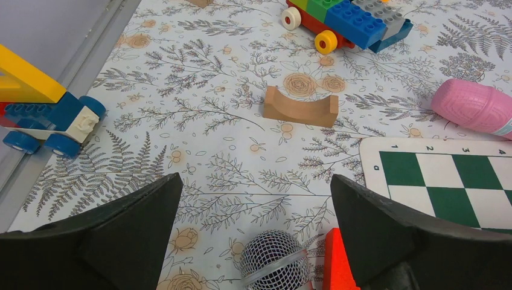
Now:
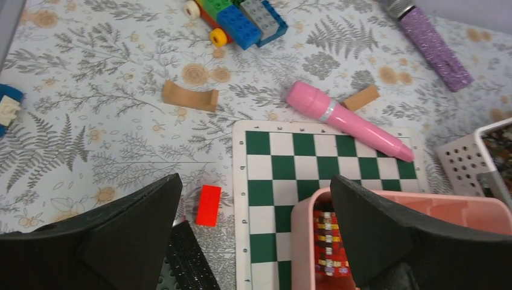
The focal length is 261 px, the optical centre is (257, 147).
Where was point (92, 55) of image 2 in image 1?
[181, 69]
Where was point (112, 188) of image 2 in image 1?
[194, 230]
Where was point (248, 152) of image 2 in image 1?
[389, 182]
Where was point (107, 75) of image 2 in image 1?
[195, 89]
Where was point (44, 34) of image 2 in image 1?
[136, 53]
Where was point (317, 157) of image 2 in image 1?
[506, 192]
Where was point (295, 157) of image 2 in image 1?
[467, 190]
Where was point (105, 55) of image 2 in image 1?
[195, 69]
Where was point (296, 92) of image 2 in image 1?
[455, 92]
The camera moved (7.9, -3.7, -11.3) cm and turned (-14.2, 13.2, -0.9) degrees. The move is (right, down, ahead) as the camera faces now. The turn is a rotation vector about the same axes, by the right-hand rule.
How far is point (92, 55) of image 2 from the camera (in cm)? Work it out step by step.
Match in image 1: (181, 69)
Lens distortion: small
With the camera's turn undone = (181, 69) rotated by (14.2, -13.2, 0.9) degrees = (97, -25)
Shift in y = -25 - 55 = -80 px
Pixels from centre = -25 - 147 = -172 px
Depth = (focal length * move down - pixels from centre * move ahead) / shift = (261 * (-3.7) - (-172) * (-11.3)) / (-80) = (-965.7 - 1943.6) / (-80) = -2909.3 / (-80) = 36.4 cm
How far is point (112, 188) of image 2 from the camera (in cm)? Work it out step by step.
Match in image 1: (194, 230)
Lens distortion: small
With the camera's turn undone = (194, 230) rotated by (14.2, -13.2, 0.9) degrees = (129, 165)
Shift in y = 165 - 188 = -23 px
Pixels from centre = 165 - 147 = 18 px
Depth = (focal length * move down - pixels from centre * move ahead) / shift = (261 * (-3.7) - 18 * (-11.3)) / (-23) = (-965.7 - (-203.4)) / (-23) = -762.3 / (-23) = 33.1 cm
